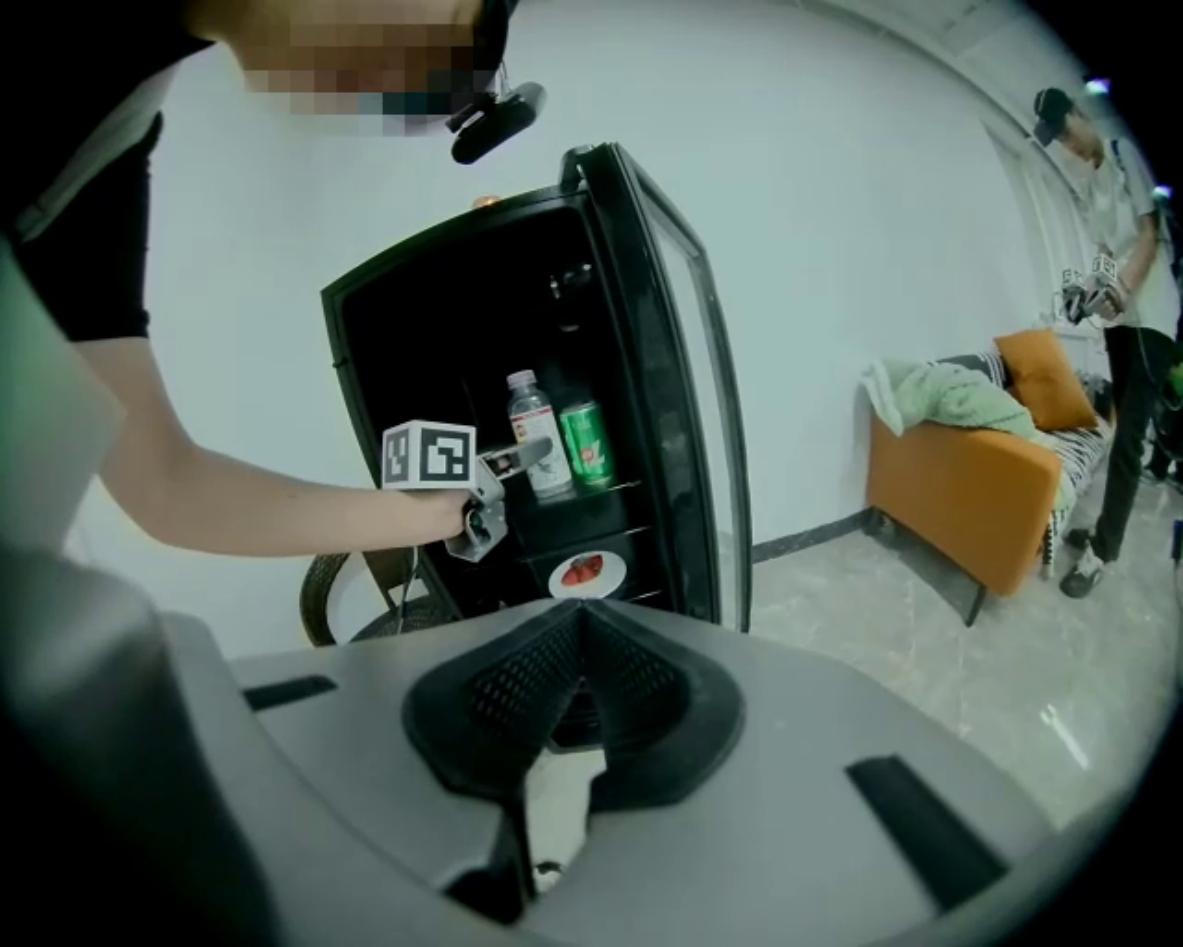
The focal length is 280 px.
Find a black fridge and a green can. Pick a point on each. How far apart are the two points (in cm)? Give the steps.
Black fridge: pixel (585, 283), depth ~ 29.4 cm
Green can: pixel (585, 435), depth ~ 38.3 cm
Gap in the image plane ~ 17.0 cm
Depth gap = 38.3 - 29.4 = 8.9 cm
Total distance = sqrt(gap in the image plane**2 + depth gap**2) = sqrt(17.0**2 + 8.9**2) = 19.2 cm
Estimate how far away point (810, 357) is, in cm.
72.8
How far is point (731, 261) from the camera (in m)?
0.668
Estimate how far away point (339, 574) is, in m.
0.652
